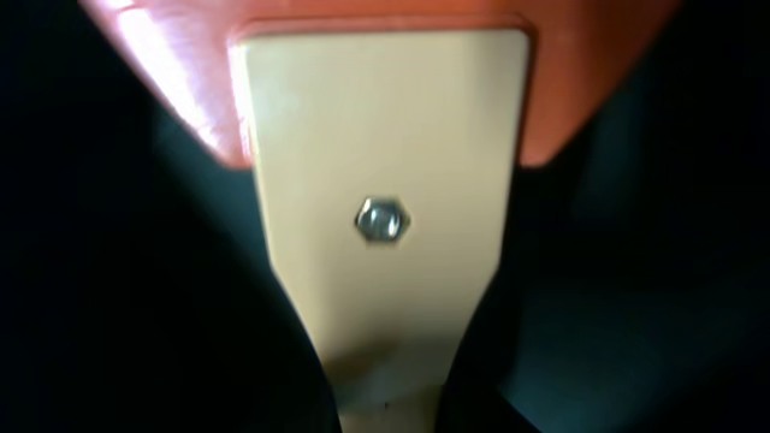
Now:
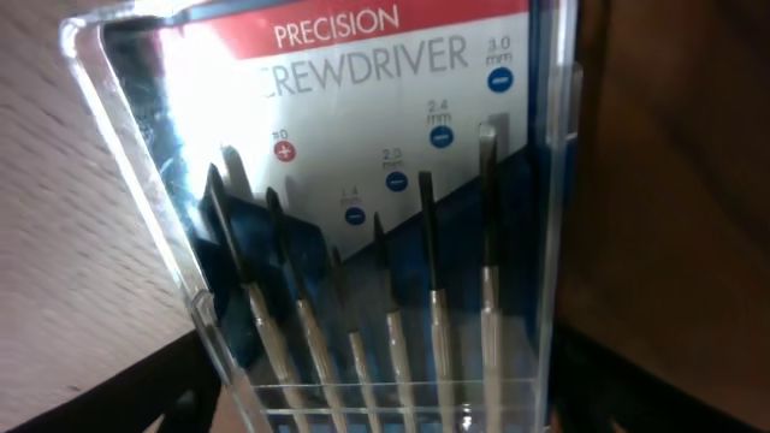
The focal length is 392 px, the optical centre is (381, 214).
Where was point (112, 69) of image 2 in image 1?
out of view
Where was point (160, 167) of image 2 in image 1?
out of view
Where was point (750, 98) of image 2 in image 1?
out of view
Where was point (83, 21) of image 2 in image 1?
out of view
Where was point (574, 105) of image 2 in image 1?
out of view
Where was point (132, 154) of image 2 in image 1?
out of view
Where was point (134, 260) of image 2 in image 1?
out of view
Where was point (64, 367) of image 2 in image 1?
out of view
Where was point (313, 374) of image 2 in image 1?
out of view
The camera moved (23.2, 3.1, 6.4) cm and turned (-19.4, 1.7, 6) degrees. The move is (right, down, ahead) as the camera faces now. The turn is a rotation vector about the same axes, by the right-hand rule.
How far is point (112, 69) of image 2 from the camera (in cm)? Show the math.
Match in image 1: out of view, so can't triangulate
Depth by eye ≈ 6.9 cm
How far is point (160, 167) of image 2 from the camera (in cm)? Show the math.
Match in image 1: out of view, so can't triangulate
Depth by eye ≈ 7.6 cm
